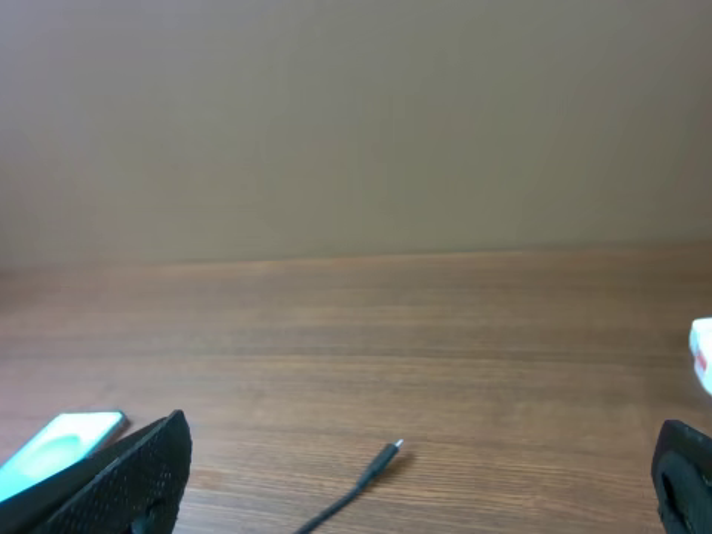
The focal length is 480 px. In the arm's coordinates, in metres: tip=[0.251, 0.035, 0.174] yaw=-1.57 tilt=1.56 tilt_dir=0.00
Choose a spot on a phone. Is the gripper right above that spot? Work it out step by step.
Phone: at (73, 436)
Where the gripper would land: below the picture
Error right in the picture ~ -0.310 m
Error up in the picture ~ 0.218 m
Picture right, in the arm's axes = (cos(yaw), sin(yaw)) = (cos(-1.57), sin(-1.57)) = (0.001, -1.000)
Picture up, in the arm's axes = (-sin(yaw), cos(yaw)) = (1.000, 0.001)
Move = error right * picture right + error up * picture up = -0.310 * (0.001, -1.000) + 0.218 * (1.000, 0.001) = (0.218, 0.310) m
Target = tip + move = (0.251, 0.035) + (0.218, 0.310) = (0.469, 0.345) m
Distance to move = sqrt(0.218**2 + 0.310**2) = 0.379 m
Lined up (within 0.02 m)? 0.379 >= 0.02, so no
